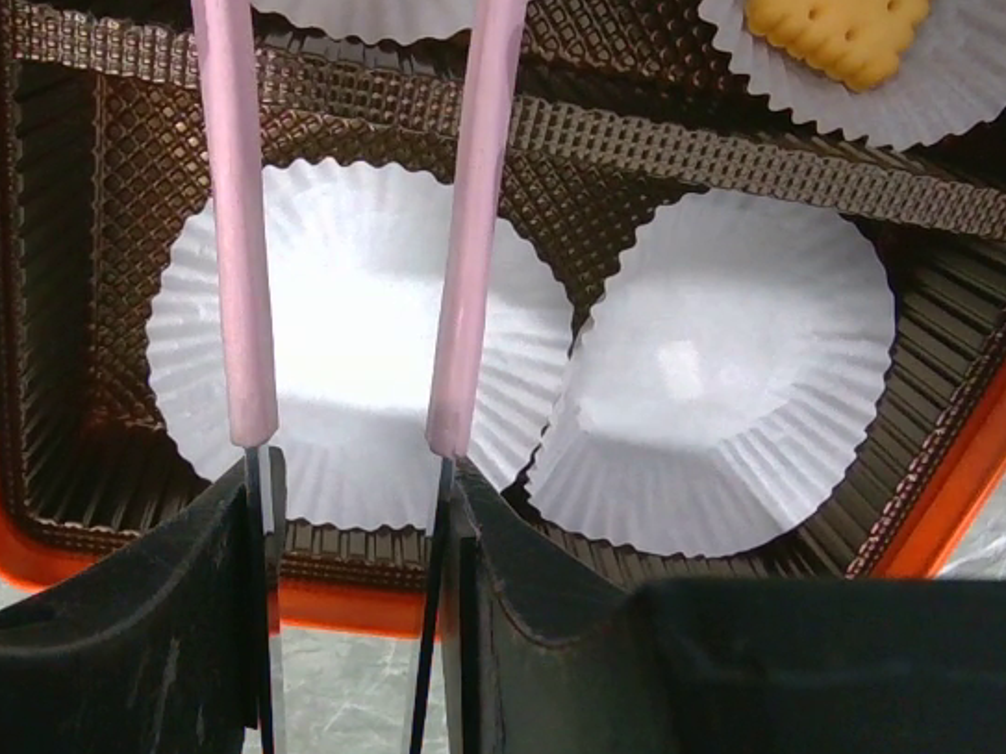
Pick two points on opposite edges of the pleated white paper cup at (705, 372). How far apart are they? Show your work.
Actual size ≈ 7.2 cm
Edges: (584, 328), (864, 431)
Size in pixels = √((864 − 584)² + (431 − 328)²) = 298 px
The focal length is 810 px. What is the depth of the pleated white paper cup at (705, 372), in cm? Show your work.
Distance = focal length × actual size ÷ size in pixels = 810 × 7.2 ÷ 298 = 19.6 cm
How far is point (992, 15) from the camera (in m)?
0.151
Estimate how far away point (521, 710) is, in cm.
6.4
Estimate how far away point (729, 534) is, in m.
0.205
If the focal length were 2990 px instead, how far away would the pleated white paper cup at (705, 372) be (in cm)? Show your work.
Distance = focal length × actual size ÷ size in pixels = 2990 × 7.2 ÷ 298 = 72.2 cm
